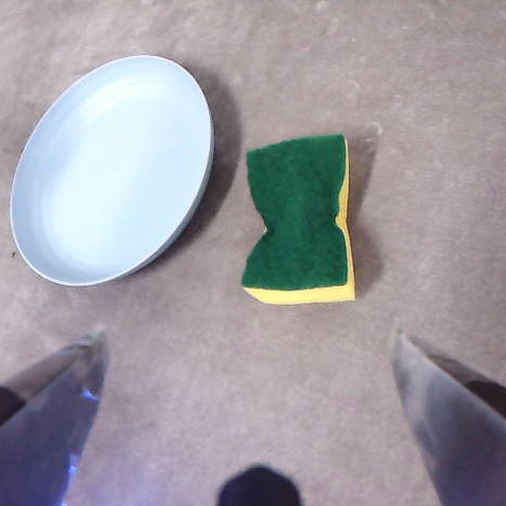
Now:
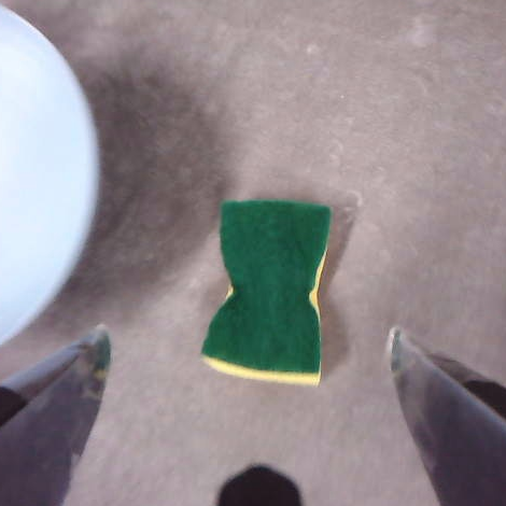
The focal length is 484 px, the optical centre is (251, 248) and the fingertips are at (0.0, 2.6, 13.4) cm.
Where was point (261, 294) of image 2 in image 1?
[288, 223]
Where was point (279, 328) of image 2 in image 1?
[305, 249]
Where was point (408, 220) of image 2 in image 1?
[429, 137]
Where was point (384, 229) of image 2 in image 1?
[406, 151]
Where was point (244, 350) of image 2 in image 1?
[277, 274]
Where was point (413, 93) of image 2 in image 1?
[422, 19]
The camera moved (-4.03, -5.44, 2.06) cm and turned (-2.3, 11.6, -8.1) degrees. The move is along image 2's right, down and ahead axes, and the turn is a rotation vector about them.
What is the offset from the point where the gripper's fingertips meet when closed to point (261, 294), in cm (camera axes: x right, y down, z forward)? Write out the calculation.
Same point in image 1: (288, 223)
Lens distortion: small
Without the rotation = (288, 223) rotated by (2.3, -11.6, 8.1) degrees = (194, 202)
Disparity in y = 202 - 294 = -92 px
Pixels from centre = 202 - 248 = -46 px
Depth = (focal length × move down - pixels from centre × move ahead) / disparity = (484 × (-5.44) - (-46) × 2.06) / (-92) = (-2632.96 - (-94.76)) / (-92) = -2538.2 / (-92) = 27.6 cm
Right of the camera = (x - centre x) × depth / focal length = (261 - 251) × 27.6 / 484 = 0.6 cm
Down from the camera = (y - centre y) × depth / focal length = (294 - 248) × 27.6 / 484 = 2.6 cm
Offset = (right, down, depth) - fingertips = (0.6, 2.6, 27.6) - (0.0, 2.6, 13.4) = (0.6, 0.0, 14.2) cm
Between the fingers? no
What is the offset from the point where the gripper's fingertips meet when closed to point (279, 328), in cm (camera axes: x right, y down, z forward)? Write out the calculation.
Same point in image 1: (305, 249)
Lens distortion: small
Without the rotation = (305, 249) rotated by (2.3, -11.6, 8.1) degrees = (208, 230)
Disparity in y = 230 - 328 = -98 px
Pixels from centre = 230 - 248 = -18 px
Depth = (focal length × move down - pixels from centre × move ahead) / disparity = (484 × (-5.44) - (-18) × 2.06) / (-98) = (-2632.96 - (-37.08)) / (-98) = -2595.88 / (-98) = 26.5 cm
Right of the camera = (x - centre x) × depth / focal length = (279 - 251) × 26.5 / 484 = 1.5 cm
Down from the camera = (y - centre y) × depth / focal length = (328 - 248) × 26.5 / 484 = 4.4 cm
Offset = (right, down, depth) - fingertips = (1.5, 4.4, 26.5) - (0.0, 2.6, 13.4) = (1.5, 1.8, 13.1) cm
Between the fingers? no
